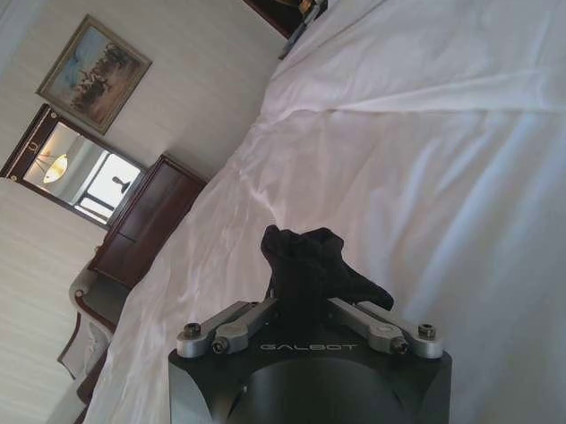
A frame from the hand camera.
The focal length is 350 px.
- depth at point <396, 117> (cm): 46.5
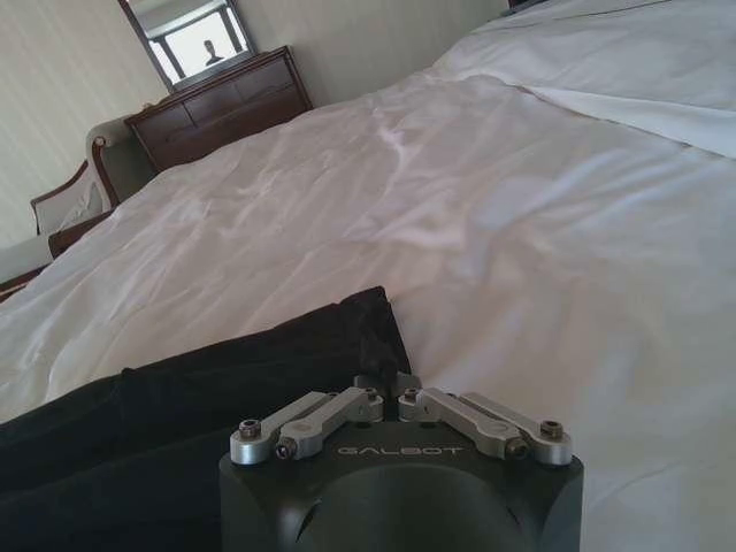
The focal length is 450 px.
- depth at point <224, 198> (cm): 88.7
